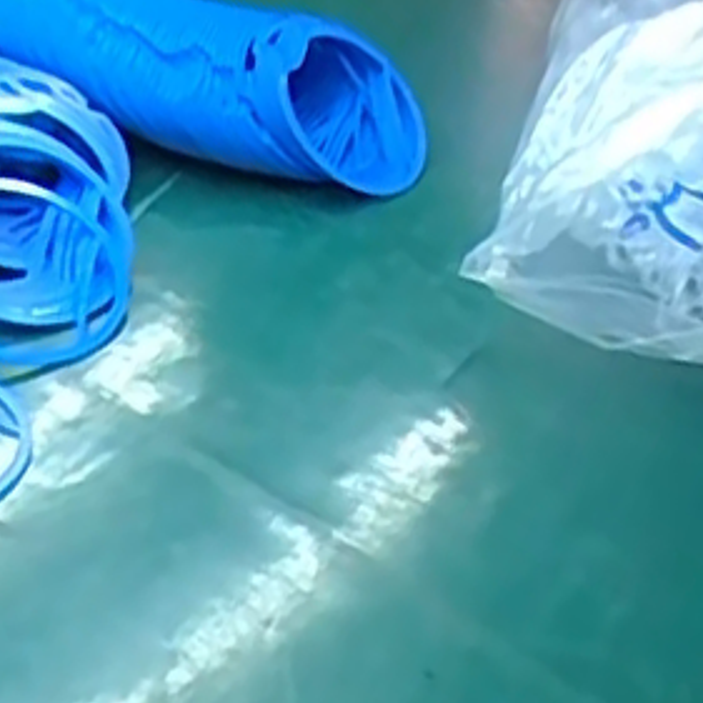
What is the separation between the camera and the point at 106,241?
0.60m

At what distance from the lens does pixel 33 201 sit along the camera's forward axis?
0.61 meters

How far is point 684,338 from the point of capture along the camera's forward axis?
0.58m

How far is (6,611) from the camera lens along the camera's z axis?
1.464 feet

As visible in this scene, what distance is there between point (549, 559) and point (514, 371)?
0.325ft

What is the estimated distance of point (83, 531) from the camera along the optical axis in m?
0.48

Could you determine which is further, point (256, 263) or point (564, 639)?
point (256, 263)

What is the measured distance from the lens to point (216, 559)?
47.8 cm

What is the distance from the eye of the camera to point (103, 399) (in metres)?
0.54

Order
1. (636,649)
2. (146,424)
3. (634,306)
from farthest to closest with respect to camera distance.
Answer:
(634,306) → (146,424) → (636,649)

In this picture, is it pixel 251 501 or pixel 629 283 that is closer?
pixel 251 501

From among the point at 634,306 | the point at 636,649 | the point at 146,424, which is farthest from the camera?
the point at 634,306

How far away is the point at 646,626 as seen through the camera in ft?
1.53

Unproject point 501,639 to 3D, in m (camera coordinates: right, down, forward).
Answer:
(0.049, 0.094, 0.459)

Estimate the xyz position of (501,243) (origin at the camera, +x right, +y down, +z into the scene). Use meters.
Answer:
(0.065, -0.047, 0.600)

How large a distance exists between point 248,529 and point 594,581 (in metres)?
0.12

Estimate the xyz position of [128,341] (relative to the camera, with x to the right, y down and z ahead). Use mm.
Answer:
(-91, -4, 570)

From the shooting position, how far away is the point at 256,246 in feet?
2.11

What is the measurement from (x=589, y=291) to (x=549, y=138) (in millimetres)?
83

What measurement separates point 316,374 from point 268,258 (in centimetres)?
8.4

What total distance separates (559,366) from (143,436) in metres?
0.17
